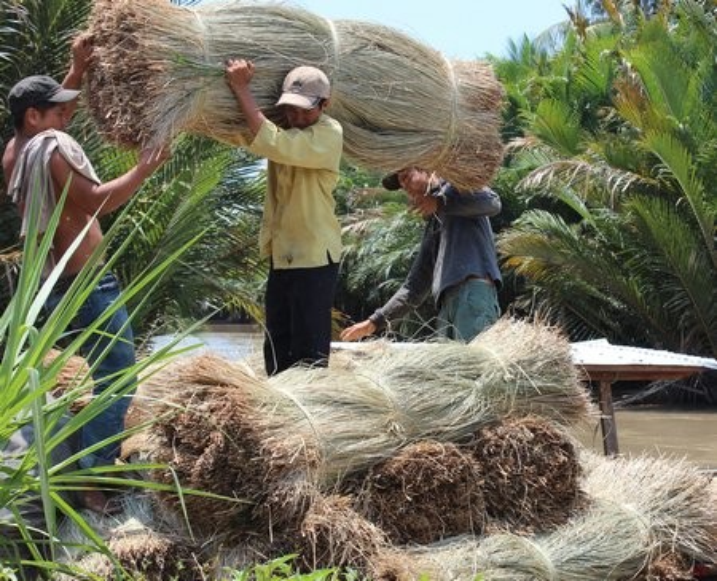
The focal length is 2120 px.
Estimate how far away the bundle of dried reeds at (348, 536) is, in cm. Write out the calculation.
Endpoints: (300, 536), (385, 536)
Physical span ≈ 23.8 cm
Span in the image = 385 − 300 = 85 px
Depth = focal length × physical span ÷ span in the image = 2120 × 23.8 ÷ 85 = 593.6 cm
